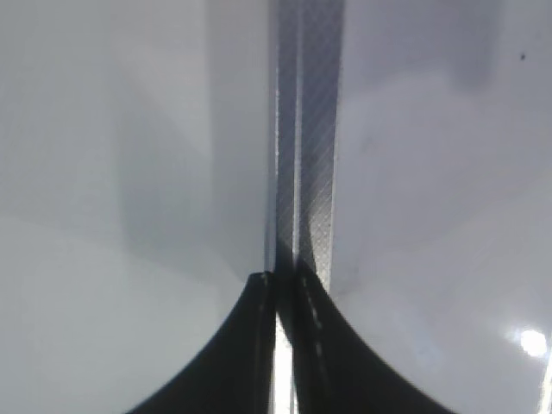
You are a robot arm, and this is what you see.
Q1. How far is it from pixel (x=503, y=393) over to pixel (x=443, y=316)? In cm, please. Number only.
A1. 4.5

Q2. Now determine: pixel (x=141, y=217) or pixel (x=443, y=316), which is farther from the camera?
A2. pixel (x=443, y=316)

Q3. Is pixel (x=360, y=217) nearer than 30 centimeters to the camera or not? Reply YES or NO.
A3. YES

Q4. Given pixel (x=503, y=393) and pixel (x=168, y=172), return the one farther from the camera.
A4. pixel (x=503, y=393)

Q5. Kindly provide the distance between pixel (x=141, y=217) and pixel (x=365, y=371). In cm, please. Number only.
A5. 8.0

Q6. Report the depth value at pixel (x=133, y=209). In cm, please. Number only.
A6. 12.5

